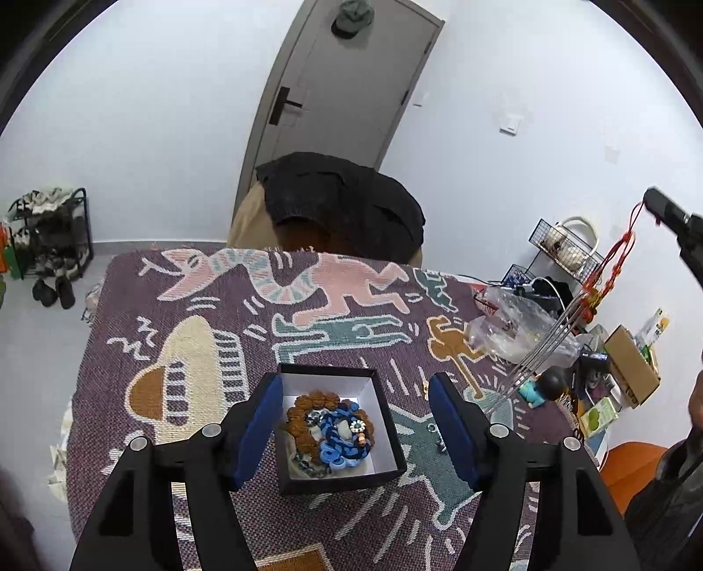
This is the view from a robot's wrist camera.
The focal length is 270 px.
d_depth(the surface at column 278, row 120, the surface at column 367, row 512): 100.3 cm
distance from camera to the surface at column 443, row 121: 116.5 cm
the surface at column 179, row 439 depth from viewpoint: 19.3 cm
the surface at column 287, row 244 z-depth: 61.7 cm
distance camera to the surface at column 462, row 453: 7.4 cm
